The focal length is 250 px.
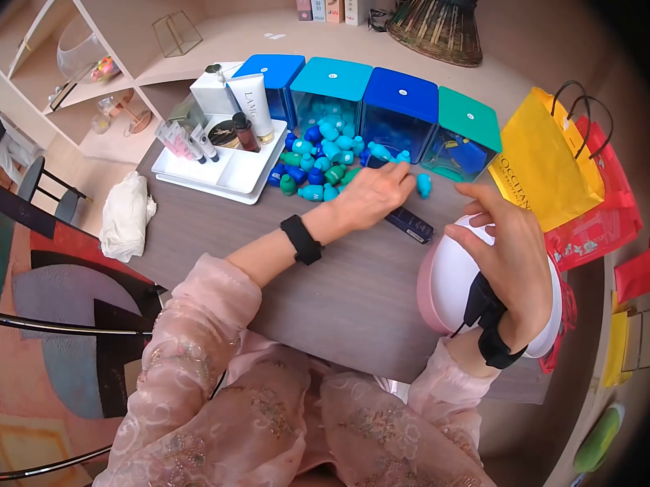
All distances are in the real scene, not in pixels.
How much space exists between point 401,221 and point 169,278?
0.419 meters

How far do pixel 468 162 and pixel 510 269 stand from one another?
0.971ft

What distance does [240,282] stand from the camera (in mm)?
263

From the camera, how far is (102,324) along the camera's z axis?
0.535m

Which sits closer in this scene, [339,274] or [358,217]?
[358,217]

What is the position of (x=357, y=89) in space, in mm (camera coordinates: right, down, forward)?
(59, -250, 349)

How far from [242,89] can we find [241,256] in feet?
0.884

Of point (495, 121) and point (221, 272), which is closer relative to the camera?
point (221, 272)

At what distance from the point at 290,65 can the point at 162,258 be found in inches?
17.25

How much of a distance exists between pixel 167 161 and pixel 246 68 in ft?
0.857

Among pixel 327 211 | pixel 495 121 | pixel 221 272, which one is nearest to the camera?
pixel 221 272

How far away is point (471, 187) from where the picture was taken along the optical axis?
195mm

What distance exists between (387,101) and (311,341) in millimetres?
386

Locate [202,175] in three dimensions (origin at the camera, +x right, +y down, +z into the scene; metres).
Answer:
(-0.236, -0.137, 0.435)

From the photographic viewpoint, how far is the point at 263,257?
0.277 metres

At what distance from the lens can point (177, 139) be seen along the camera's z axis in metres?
0.377

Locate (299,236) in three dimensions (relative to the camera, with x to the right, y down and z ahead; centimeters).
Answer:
(-2.9, -0.9, 28.8)

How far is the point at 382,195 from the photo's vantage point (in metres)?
0.287

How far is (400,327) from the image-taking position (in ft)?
1.155

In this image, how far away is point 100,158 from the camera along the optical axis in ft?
3.916

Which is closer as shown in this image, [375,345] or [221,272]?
[221,272]

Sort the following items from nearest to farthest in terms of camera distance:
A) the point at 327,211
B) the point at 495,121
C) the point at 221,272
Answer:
the point at 221,272 → the point at 327,211 → the point at 495,121

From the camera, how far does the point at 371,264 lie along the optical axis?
380mm
